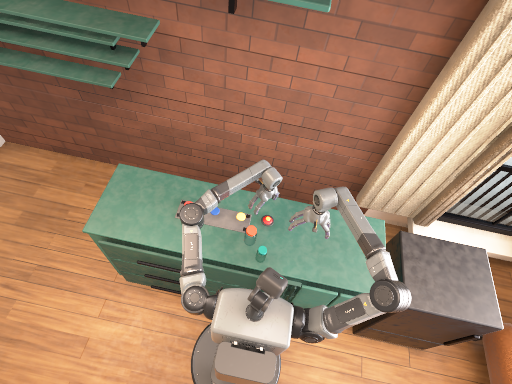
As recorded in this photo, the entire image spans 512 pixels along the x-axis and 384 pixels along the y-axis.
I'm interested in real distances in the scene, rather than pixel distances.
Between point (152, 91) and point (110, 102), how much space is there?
16.28 inches

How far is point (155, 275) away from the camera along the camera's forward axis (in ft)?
7.052

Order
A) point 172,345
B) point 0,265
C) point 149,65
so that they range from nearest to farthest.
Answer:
point 149,65
point 172,345
point 0,265

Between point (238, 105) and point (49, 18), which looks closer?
point (49, 18)

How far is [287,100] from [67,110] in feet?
5.953

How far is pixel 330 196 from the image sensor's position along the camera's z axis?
1.271 metres

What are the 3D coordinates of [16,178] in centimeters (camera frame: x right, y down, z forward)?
(-220.7, -12.4, 299.1)

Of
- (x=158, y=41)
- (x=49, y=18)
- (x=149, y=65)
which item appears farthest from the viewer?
(x=149, y=65)

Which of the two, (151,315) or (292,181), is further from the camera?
(292,181)

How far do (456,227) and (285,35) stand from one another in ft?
7.287

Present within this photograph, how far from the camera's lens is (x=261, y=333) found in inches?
45.71

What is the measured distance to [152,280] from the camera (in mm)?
2264

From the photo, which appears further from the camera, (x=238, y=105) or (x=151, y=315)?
(x=151, y=315)

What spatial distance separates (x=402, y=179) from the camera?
241.6 centimetres

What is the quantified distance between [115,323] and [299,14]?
2.397 metres

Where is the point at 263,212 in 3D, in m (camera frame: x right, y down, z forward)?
(0.046, 0.126, 1.994)

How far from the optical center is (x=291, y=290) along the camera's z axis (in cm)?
190.0

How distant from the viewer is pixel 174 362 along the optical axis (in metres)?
2.316

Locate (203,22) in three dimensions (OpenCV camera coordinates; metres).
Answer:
(-0.292, -0.943, 1.807)

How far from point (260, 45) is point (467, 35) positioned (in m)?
1.044

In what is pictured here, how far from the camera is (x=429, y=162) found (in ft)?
7.289

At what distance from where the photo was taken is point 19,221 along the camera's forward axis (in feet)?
9.089

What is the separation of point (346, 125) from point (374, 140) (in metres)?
0.243
